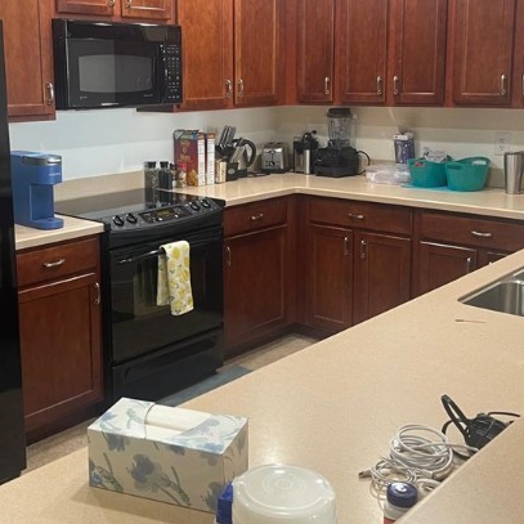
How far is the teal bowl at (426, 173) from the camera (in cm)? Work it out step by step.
Edge pixels: (409, 172), (446, 172)
Real size ≈ 20.5 cm
Size in pixels = 446 − 409 = 37 px
Focal length ≈ 720 px
Distance from the camera = focal length × real size / size in pixels = 720 × 20.5 / 37 = 398.9 cm
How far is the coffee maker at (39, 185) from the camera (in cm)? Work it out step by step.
Edge pixels: (36, 152), (37, 229)
Real size ≈ 32.6 cm
Size in pixels = √((37 − 36)² + (229 − 152)²) = 77 px
Distance from the camera = focal length × real size / size in pixels = 720 × 32.6 / 77 = 304.8 cm
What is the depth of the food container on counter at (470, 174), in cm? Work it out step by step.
Edge pixels: (445, 172), (489, 172)
Real size ≈ 23.5 cm
Size in pixels = 489 − 445 = 44 px
Distance from the camera = focal length × real size / size in pixels = 720 × 23.5 / 44 = 384.5 cm
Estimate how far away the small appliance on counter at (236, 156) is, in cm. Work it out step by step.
Edge pixels: (229, 125), (229, 179)
Real size ≈ 33.0 cm
Size in pixels = 179 − 125 = 54 px
Distance from the camera = focal length × real size / size in pixels = 720 × 33.0 / 54 = 440.0 cm
